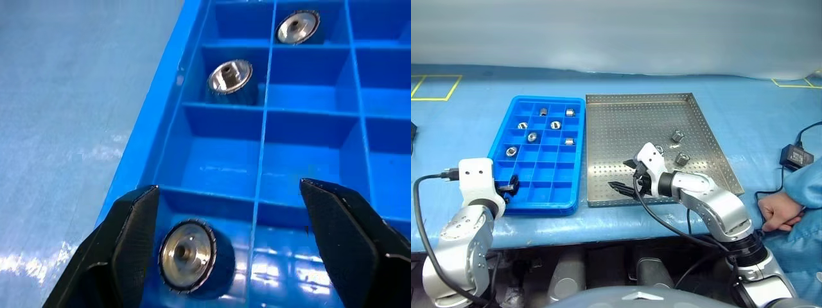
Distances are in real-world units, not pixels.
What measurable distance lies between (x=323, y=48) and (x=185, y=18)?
0.100 metres

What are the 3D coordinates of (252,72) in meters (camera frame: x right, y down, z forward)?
(0.033, -0.059, 0.177)

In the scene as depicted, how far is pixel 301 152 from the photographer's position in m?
0.168

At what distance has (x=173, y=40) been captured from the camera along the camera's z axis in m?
0.175

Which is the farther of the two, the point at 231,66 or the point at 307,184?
the point at 231,66

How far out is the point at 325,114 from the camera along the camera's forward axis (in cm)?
14.3

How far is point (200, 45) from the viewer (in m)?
0.189

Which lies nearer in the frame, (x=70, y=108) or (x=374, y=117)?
(x=374, y=117)

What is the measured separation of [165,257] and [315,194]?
7.5cm

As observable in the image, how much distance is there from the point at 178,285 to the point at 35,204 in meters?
0.145

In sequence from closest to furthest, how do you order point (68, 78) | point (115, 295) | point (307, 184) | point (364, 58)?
1. point (115, 295)
2. point (307, 184)
3. point (364, 58)
4. point (68, 78)

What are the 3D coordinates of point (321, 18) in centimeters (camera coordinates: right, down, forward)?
(8.9, -10.7, 19.4)

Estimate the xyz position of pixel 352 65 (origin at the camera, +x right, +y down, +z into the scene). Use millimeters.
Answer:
(93, -58, 158)

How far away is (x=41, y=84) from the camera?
0.870 feet

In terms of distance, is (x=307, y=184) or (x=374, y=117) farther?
(x=374, y=117)

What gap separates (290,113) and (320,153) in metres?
0.039

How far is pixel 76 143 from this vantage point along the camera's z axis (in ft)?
0.715

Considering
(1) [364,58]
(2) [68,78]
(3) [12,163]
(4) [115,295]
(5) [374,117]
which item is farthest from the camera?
(2) [68,78]

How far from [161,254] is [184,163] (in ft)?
0.225

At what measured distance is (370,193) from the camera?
11.5 cm

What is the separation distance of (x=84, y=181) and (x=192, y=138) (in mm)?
92

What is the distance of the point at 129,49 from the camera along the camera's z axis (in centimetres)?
27.1

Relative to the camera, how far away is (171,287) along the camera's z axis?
11.5cm
